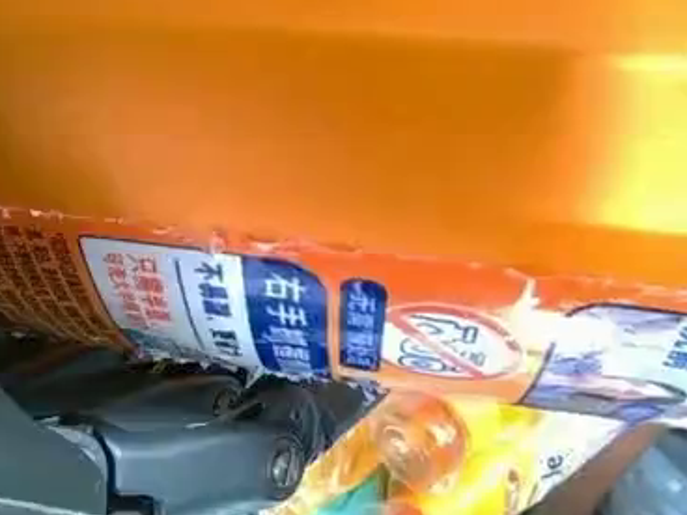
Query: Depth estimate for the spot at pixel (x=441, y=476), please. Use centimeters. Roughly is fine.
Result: ~52 centimeters
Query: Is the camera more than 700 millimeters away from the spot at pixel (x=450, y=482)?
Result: nope
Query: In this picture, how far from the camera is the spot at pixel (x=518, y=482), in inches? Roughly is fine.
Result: ~24 inches
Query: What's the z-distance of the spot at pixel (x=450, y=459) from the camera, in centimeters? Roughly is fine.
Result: ~51 centimeters
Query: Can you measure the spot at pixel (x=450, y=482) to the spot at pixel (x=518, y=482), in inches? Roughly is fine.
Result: ~3 inches
